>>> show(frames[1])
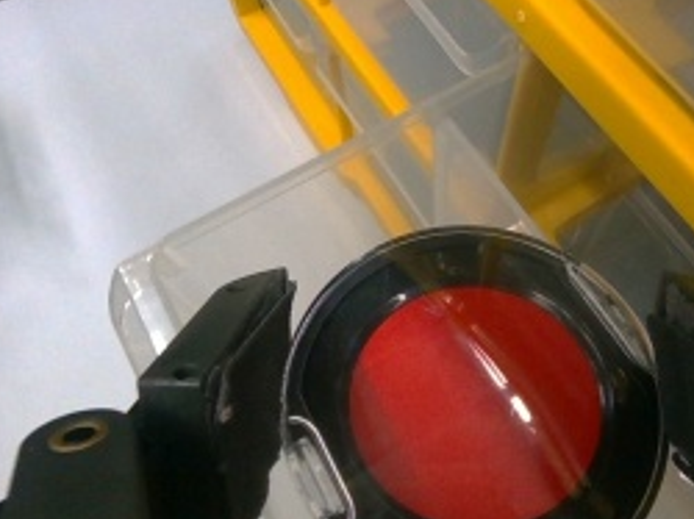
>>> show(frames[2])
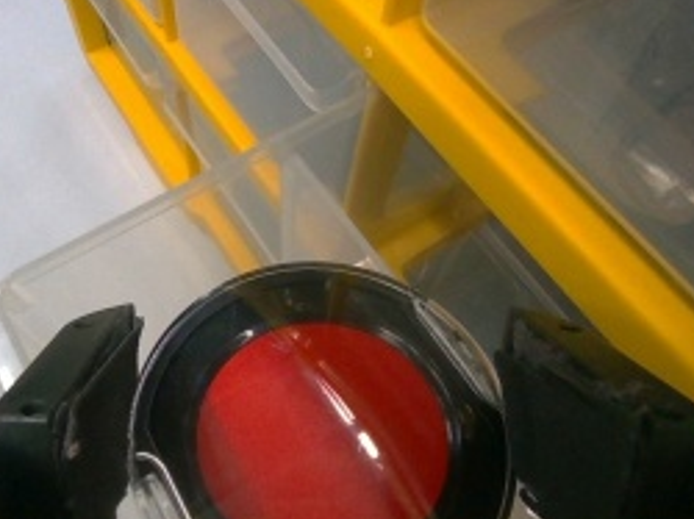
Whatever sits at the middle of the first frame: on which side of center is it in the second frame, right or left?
left

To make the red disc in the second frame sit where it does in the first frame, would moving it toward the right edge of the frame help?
yes

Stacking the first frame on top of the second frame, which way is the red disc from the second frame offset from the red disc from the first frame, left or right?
left

